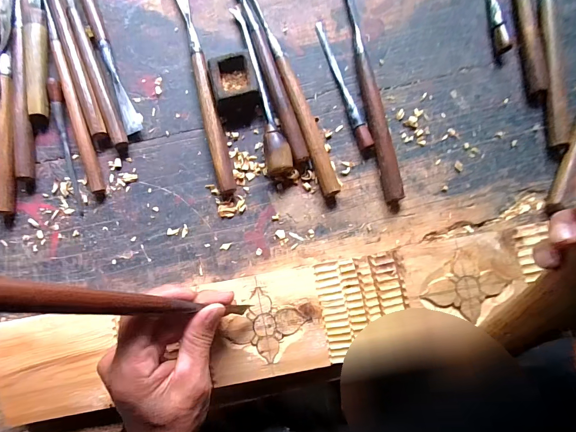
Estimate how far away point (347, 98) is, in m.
0.37
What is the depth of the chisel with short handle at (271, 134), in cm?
36.3
